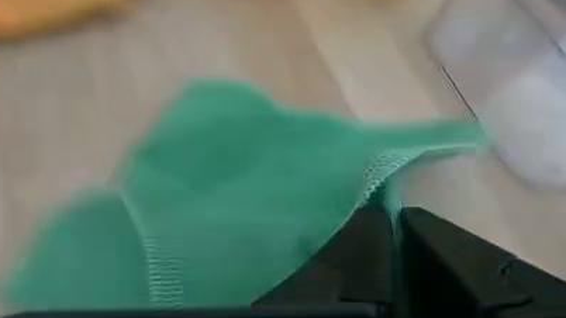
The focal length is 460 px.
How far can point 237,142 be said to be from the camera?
192 mm

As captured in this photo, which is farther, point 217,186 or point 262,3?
point 262,3

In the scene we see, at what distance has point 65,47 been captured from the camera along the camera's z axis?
203 mm

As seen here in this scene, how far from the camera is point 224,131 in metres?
0.19

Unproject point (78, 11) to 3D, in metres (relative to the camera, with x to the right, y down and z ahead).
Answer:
(-0.084, -0.061, 0.206)

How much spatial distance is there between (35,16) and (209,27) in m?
0.07

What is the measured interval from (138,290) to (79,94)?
83mm

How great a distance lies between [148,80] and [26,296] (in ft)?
0.31

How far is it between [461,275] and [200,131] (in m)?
0.14

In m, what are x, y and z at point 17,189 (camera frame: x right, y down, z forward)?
(-0.087, 0.010, 0.168)

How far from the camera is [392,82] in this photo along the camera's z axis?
0.785 feet

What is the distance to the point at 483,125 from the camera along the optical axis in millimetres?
236

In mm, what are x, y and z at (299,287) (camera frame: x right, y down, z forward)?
(2, 18, 67)

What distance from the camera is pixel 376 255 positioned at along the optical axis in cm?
7.9

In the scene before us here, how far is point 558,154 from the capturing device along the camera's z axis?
0.787 feet

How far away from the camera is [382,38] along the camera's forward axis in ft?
0.84

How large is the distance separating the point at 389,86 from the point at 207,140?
100 millimetres

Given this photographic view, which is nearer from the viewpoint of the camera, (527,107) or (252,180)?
(252,180)

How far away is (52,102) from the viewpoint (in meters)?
0.19

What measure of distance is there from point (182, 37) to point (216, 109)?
0.05 m
